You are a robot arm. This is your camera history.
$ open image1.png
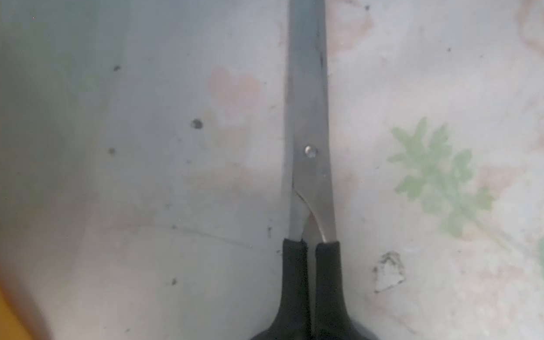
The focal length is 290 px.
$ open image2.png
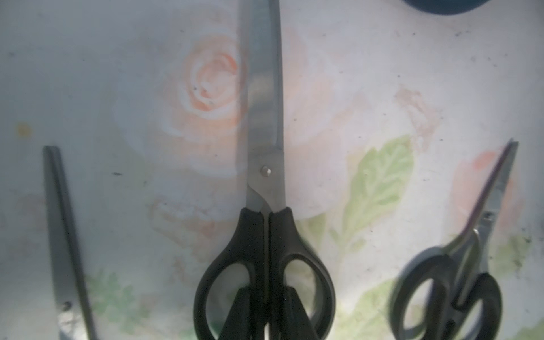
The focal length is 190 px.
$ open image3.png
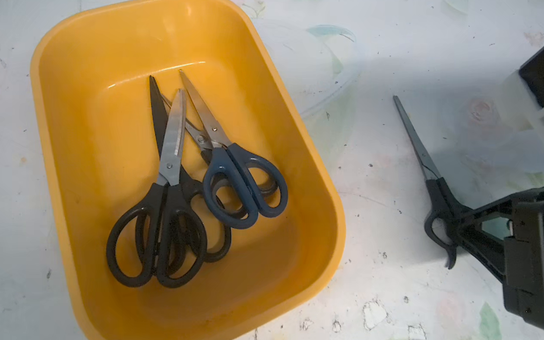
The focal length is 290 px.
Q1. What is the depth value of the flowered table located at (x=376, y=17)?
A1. The flowered table located at (x=376, y=17) sits about 35.0 centimeters away.

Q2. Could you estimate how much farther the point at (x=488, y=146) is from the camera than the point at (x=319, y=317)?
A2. Estimated 7.8 centimeters.

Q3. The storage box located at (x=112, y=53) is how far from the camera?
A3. 25.1 centimeters from the camera.

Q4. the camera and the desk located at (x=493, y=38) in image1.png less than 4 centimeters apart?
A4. no

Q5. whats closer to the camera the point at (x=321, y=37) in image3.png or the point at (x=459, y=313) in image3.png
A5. I'd say the point at (x=459, y=313) in image3.png.

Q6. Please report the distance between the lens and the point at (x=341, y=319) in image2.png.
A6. Its depth is about 9.7 centimeters.

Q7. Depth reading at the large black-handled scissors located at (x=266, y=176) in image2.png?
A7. About 8.7 centimeters from the camera.

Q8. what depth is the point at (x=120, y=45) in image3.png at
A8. Close to 25.0 centimeters.

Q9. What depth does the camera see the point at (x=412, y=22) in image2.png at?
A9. 8.7 centimeters, roughly.

